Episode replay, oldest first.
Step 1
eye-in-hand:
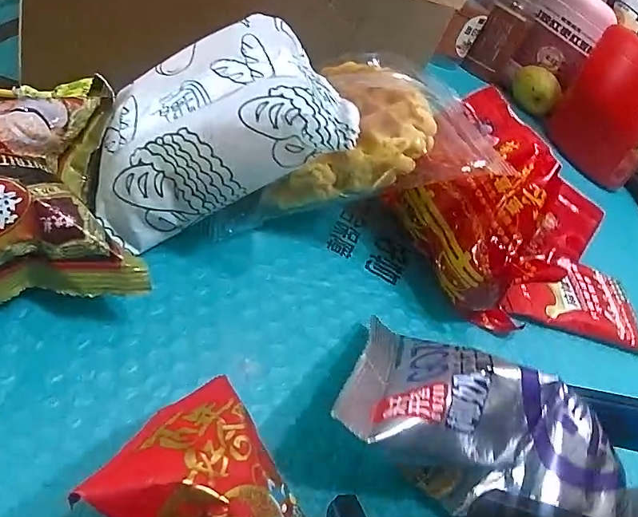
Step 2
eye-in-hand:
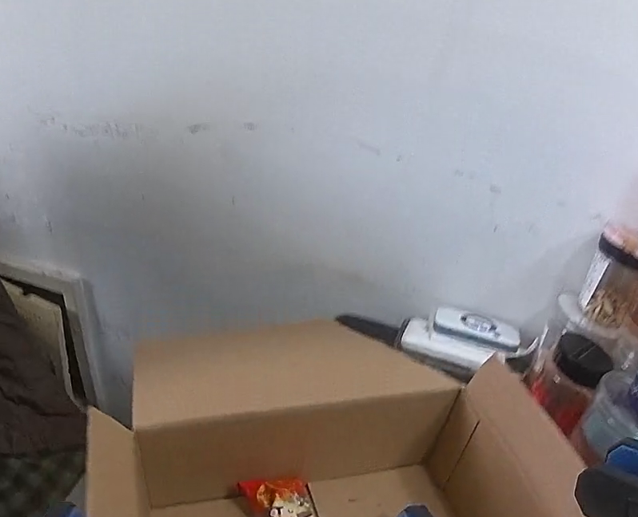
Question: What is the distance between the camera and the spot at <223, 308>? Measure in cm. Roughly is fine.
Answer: 67 centimeters

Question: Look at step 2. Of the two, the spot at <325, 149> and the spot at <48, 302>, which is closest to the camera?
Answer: The spot at <325, 149>

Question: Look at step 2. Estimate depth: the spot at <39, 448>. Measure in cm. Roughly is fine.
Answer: 61 centimeters

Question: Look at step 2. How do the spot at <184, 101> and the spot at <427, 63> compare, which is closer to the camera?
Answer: The spot at <427, 63>

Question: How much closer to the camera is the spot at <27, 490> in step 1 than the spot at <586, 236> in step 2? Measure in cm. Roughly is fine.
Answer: 37 centimeters

